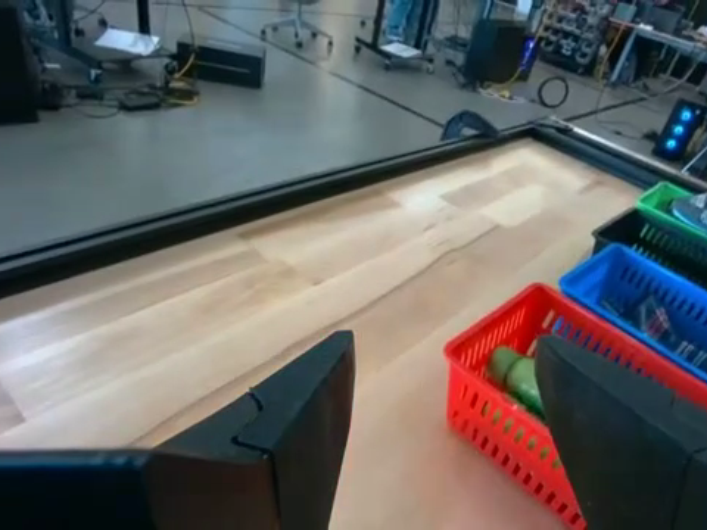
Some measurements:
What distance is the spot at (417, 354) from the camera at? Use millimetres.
316

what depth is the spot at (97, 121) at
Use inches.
83.7

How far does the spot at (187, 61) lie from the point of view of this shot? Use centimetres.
271.3

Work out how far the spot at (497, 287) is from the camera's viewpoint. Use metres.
0.379

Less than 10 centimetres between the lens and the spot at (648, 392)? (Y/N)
Y

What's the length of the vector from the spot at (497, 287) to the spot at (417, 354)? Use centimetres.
10.5

